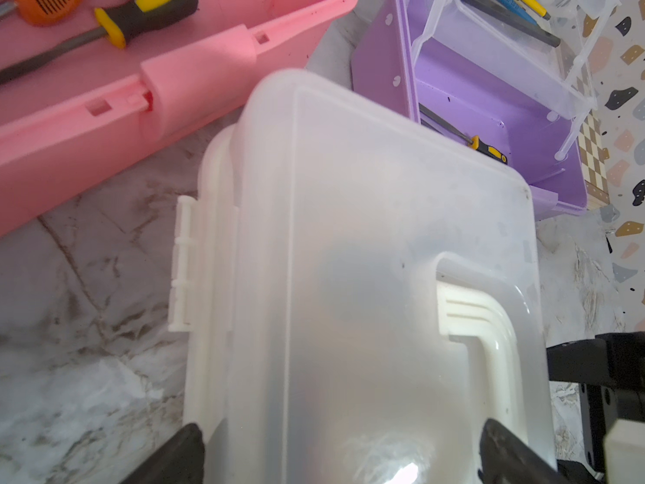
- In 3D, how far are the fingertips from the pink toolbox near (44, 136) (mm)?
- Approx. 134 mm.
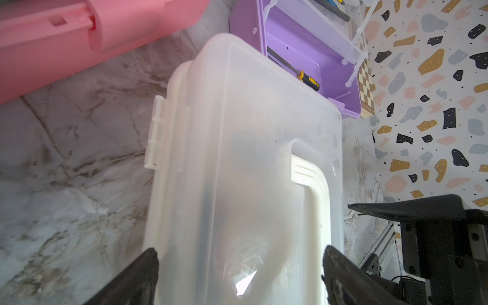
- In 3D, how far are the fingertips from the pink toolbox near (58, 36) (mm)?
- Approx. 156 mm.
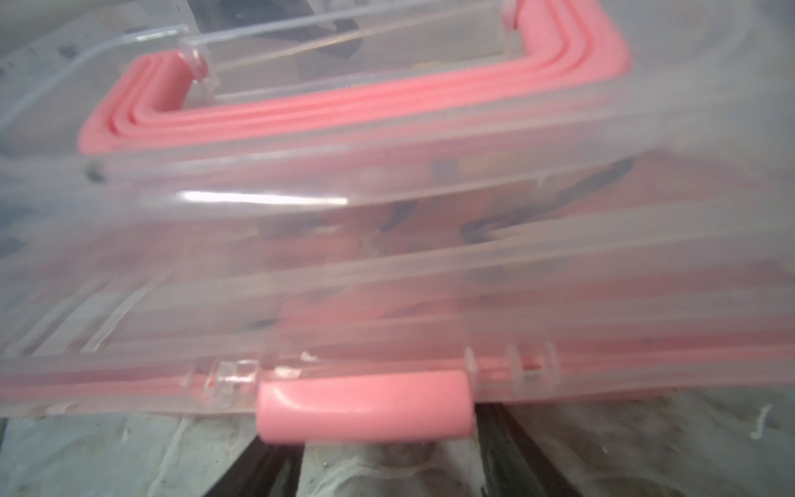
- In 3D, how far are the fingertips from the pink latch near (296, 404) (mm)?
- Approx. 43 mm.
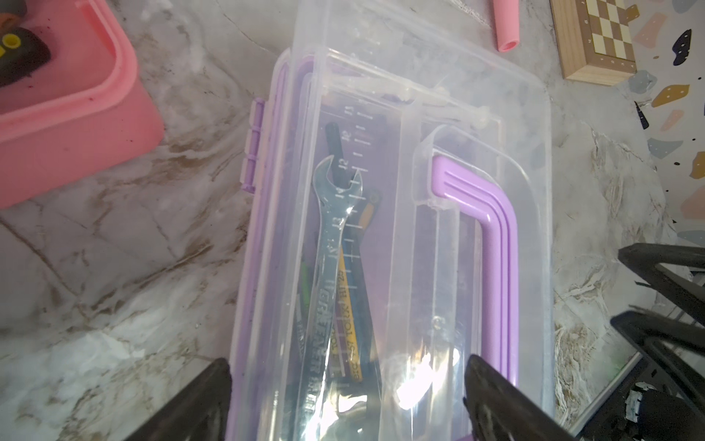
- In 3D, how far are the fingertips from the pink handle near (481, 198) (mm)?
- Approx. 89 mm.
